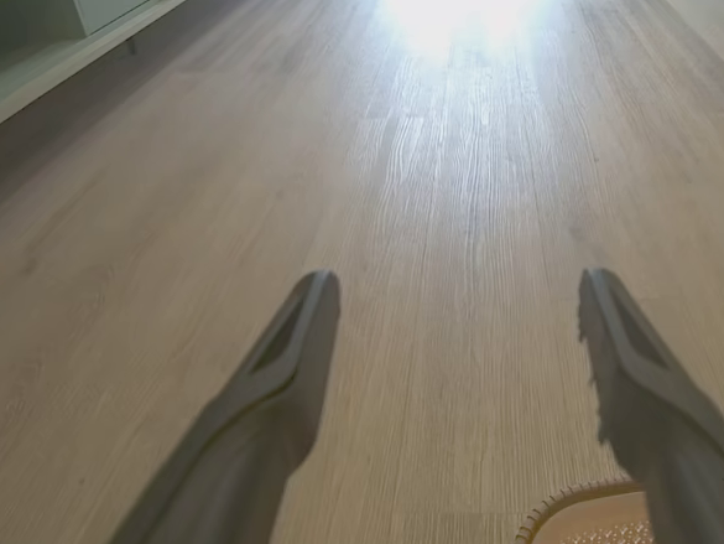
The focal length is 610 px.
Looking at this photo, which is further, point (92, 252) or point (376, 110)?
point (376, 110)

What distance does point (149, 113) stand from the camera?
146.6cm

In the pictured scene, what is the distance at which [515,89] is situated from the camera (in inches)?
53.25

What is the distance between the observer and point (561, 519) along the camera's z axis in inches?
17.19

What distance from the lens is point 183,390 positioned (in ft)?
2.581

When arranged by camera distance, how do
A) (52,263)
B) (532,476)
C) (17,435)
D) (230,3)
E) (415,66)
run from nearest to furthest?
(532,476)
(17,435)
(52,263)
(415,66)
(230,3)

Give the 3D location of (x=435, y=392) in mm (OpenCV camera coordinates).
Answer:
(85, 138, 714)

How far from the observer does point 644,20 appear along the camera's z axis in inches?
65.29

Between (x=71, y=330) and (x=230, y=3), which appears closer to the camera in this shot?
(x=71, y=330)

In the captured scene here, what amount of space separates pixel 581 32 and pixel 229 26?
109.2cm

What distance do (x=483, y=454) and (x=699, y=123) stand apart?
0.891m

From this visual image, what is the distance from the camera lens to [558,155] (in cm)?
109.8

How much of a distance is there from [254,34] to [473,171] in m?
1.092

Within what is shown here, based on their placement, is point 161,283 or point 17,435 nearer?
point 17,435

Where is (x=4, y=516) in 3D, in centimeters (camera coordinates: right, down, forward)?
(-35.4, 24.3, 69.8)

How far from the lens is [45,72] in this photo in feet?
3.992

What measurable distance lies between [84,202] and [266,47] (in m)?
0.797

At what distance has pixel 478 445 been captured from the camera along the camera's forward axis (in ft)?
2.138

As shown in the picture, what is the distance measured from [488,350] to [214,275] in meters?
0.430

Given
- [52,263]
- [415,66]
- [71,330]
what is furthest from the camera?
[415,66]

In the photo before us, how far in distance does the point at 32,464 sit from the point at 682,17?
1.868 metres

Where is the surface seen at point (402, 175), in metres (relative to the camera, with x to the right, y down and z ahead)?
(0.074, -0.176, 1.109)

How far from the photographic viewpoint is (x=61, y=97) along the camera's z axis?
1609mm
